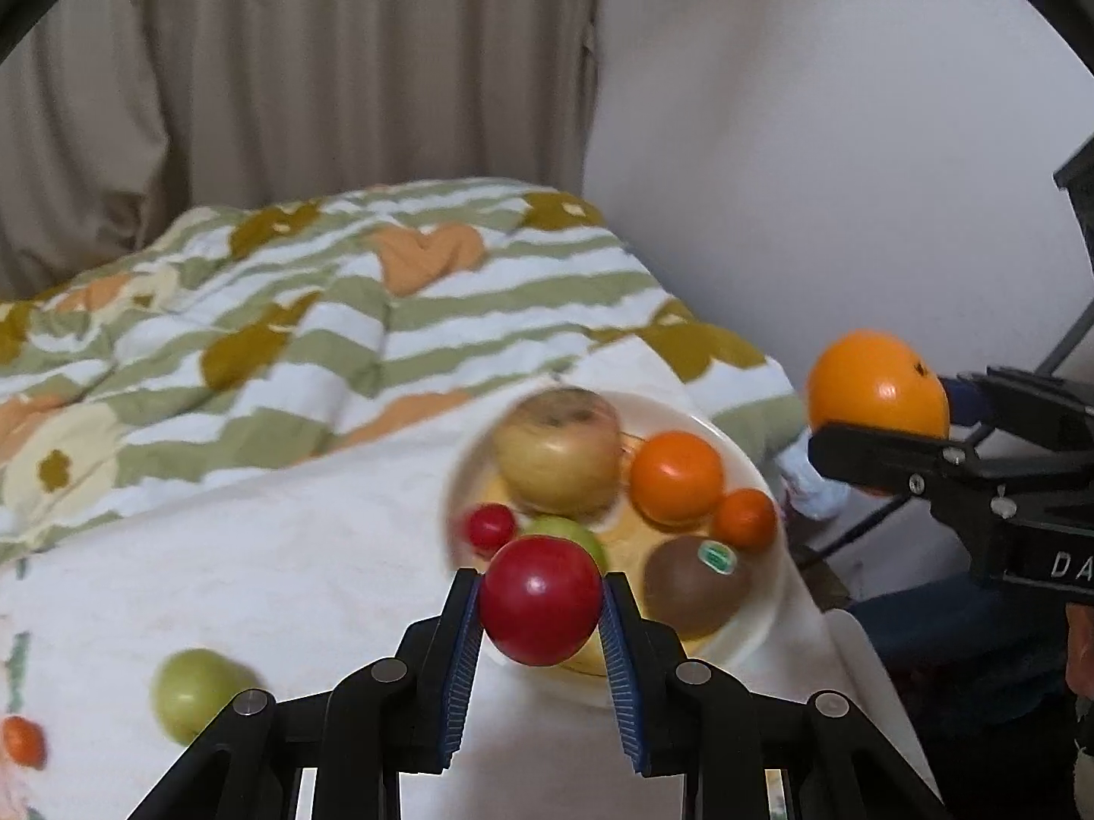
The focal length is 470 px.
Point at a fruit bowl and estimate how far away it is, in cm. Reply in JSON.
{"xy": [475, 481], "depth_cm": 27.3}
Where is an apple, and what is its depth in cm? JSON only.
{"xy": [539, 594], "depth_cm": 10.4}
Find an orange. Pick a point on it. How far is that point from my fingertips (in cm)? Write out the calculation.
Where the fingertips would meet: at (542, 586), depth: about 13.1 cm
Orange: at (678, 468), depth: about 25.5 cm
Ahead = object depth - fingertip depth = 25.5 - 13.1 = 12.4 cm
Right of the fingertips: about 7.6 cm
Down from the fingertips: about -3.3 cm
Total distance = sqrt(ahead^2 + right^2 + down^2) = sqrt(12.4^2 + 7.6^2 + (-3.3)^2) = 14.9 cm
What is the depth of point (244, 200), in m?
0.934
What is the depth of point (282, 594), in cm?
23.1
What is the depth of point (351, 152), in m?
0.975
